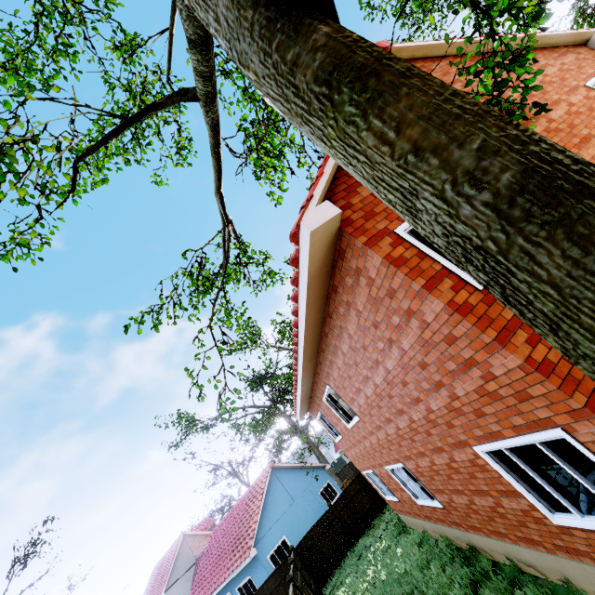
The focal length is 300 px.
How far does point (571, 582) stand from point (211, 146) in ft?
34.5

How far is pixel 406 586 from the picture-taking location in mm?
9172

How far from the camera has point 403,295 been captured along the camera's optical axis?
4195 mm

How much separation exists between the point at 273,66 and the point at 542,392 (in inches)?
161

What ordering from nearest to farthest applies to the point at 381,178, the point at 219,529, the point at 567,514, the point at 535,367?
the point at 381,178 < the point at 535,367 < the point at 567,514 < the point at 219,529

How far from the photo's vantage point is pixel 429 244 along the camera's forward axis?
439 cm

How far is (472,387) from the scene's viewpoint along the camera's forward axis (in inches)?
166

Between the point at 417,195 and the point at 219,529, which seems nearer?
the point at 417,195

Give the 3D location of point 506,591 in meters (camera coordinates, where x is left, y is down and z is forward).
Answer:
(-4.34, 6.12, 6.19)

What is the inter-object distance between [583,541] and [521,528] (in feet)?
4.50

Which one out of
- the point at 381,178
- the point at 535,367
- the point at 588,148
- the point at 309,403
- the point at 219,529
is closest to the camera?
the point at 381,178

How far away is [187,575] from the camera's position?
30.2m

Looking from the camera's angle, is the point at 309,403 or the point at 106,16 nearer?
the point at 106,16

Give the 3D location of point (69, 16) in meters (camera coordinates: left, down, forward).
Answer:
(6.02, -7.41, 7.84)

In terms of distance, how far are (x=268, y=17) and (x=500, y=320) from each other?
3.73m

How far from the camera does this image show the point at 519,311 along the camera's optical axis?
49.4 inches

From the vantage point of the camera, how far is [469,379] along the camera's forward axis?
418 centimetres

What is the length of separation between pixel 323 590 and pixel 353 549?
2.49 meters

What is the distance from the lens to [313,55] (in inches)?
57.5

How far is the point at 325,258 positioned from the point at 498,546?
7.70 metres

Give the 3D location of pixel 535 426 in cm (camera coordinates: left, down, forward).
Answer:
(-297, 161, 371)

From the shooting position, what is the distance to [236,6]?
5.54ft
